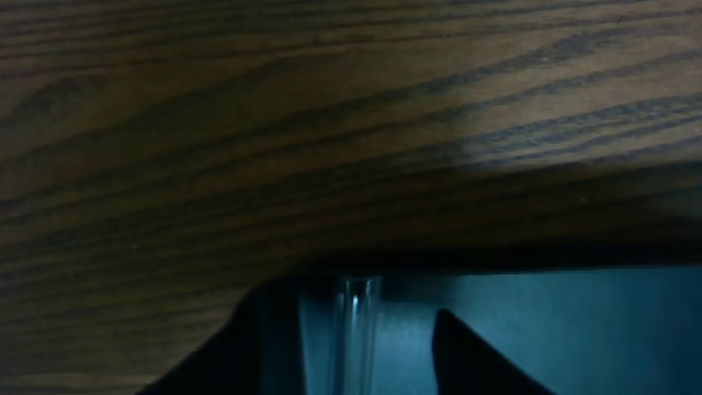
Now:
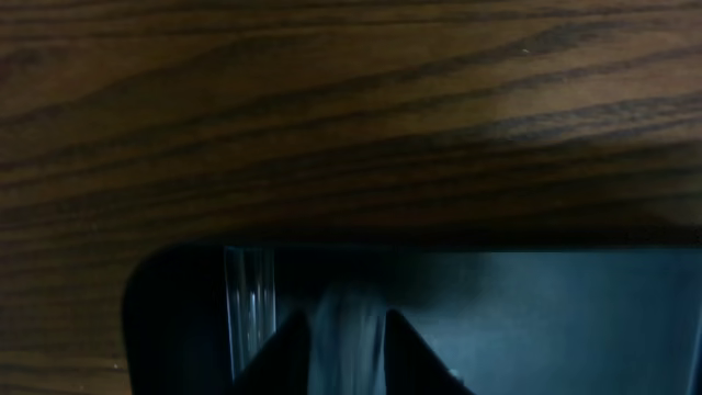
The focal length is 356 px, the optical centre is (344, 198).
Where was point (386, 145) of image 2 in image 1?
[417, 153]
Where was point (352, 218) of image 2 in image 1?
[387, 225]
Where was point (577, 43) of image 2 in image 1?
[593, 49]
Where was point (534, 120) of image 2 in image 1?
[557, 123]
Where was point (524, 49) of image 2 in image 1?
[544, 58]
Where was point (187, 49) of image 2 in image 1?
[222, 71]
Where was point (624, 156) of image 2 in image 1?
[644, 153]
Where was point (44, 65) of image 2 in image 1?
[84, 92]
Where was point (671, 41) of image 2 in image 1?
[681, 43]
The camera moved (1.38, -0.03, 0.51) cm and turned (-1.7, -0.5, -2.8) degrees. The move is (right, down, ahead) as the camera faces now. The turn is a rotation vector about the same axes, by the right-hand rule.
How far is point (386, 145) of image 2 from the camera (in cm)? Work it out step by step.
Match in image 1: (417, 153)
Lens distortion: small
Without the rotation = (417, 153) rotated by (1.7, 0.5, 2.8) degrees = (423, 146)
Disparity in x = 423 - 386 = 37 px
Pixels from centre = 423 - 344 = 79 px
Depth = (focal length · move right - pixels from centre · move ahead) / disparity = (356 · 1.38 - 79 · 0.51) / 37 = (491.28 - 40.29) / 37 = 450.99 / 37 = 12.2 cm
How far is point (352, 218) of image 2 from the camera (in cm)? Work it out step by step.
Match in image 1: (387, 225)
Lens distortion: small
Without the rotation = (387, 225) rotated by (1.7, 0.5, 2.8) degrees = (389, 217)
Disparity in x = 389 - 352 = 37 px
Pixels from centre = 389 - 344 = 45 px
Depth = (focal length · move right - pixels from centre · move ahead) / disparity = (356 · 1.38 - 45 · 0.51) / 37 = (491.28 - 22.95) / 37 = 468.33 / 37 = 12.7 cm
